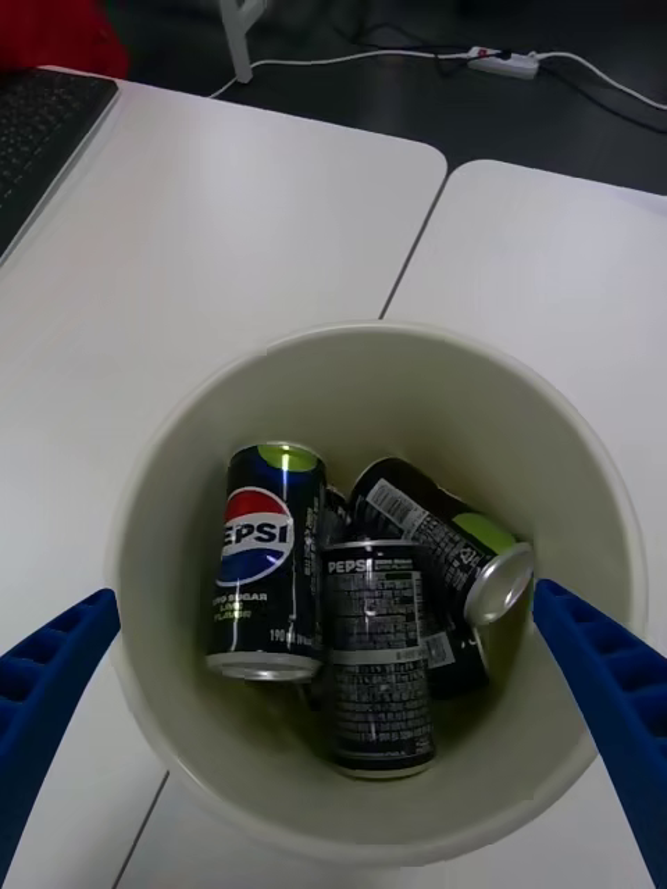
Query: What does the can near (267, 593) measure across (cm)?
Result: Looks like 4.5 centimeters.
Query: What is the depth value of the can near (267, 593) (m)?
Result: 0.237 meters from the camera.
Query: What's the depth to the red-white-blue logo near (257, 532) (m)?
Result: 0.250 meters.
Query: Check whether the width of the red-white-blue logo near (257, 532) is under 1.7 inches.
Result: yes
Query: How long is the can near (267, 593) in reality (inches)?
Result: 4.3 inches.
